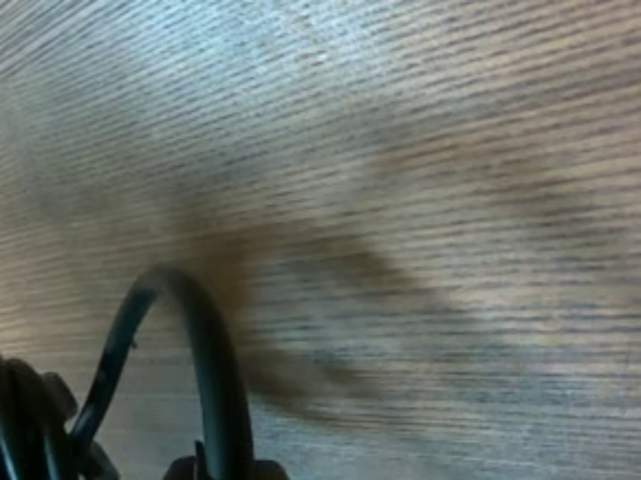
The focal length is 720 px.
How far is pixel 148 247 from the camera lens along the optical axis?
0.22m

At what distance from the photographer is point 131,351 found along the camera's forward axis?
0.783 feet

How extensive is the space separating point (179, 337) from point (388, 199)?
0.09 meters

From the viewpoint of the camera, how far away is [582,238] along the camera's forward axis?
0.502 ft

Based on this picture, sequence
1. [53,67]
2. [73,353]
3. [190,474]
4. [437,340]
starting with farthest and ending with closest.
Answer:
[73,353], [53,67], [437,340], [190,474]

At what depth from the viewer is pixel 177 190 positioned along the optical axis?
0.20 metres

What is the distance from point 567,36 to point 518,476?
0.10 meters

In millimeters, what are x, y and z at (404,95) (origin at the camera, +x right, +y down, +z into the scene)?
(18, -32, 160)

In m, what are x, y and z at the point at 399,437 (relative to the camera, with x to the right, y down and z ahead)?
(0.021, 0.053, 0.197)

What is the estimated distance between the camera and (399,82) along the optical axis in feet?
0.52

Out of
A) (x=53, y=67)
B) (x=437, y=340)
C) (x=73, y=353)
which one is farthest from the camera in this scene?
(x=73, y=353)

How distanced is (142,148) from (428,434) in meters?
0.11

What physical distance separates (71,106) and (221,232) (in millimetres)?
63

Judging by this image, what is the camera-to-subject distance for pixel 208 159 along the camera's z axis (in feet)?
0.64

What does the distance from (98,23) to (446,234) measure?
0.11m

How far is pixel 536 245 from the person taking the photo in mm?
158

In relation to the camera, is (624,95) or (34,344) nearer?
(624,95)

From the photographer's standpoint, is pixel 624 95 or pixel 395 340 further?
pixel 395 340

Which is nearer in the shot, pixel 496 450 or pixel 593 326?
pixel 593 326

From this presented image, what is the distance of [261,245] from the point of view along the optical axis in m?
0.20

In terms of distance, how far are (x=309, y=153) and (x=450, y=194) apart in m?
0.04

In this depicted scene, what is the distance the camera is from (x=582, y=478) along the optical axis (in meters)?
0.17

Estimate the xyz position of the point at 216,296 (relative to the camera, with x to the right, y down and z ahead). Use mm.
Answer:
(-31, 17, 211)
